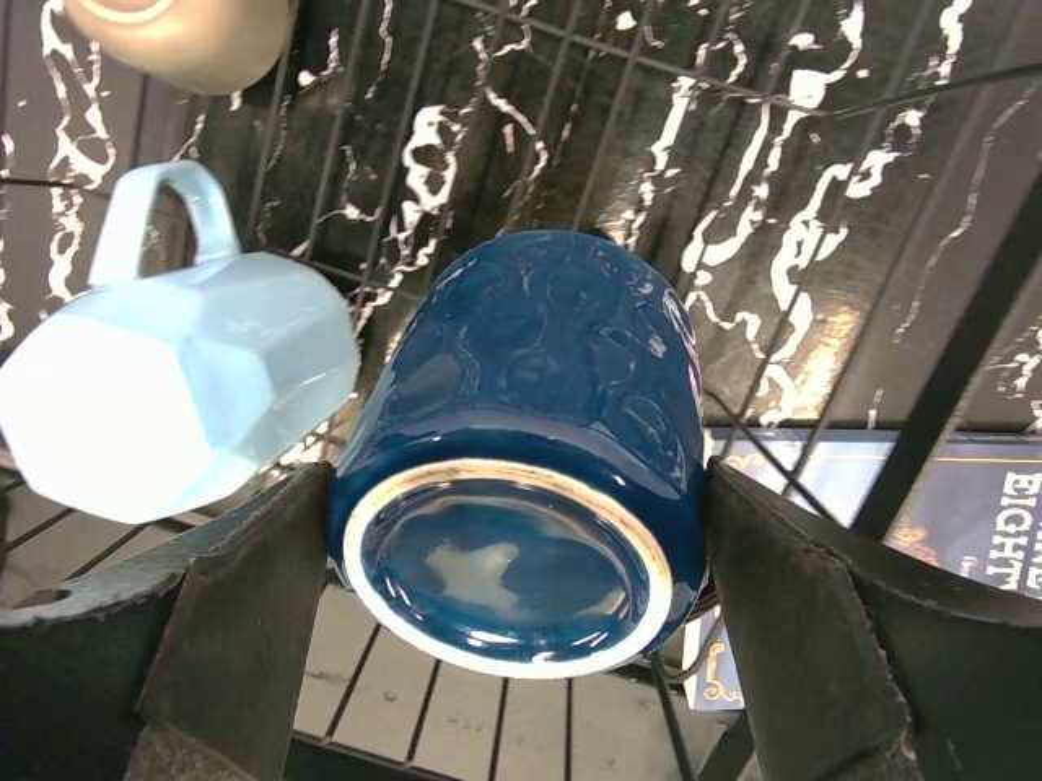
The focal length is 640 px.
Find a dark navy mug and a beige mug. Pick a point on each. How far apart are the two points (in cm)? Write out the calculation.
Dark navy mug: at (515, 516), depth ≈ 12.3 cm
Beige mug: at (212, 47), depth ≈ 21.2 cm
Difference across the image ≈ 17.5 cm
Depth difference = 21.2 − 12.3 = 8.9 cm
Total distance = √(difference across the image² + depth difference²) = √(17.5² + 8.9²) = 19.6 cm
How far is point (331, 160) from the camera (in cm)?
28.0
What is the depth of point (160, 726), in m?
0.074
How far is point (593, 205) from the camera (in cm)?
27.9
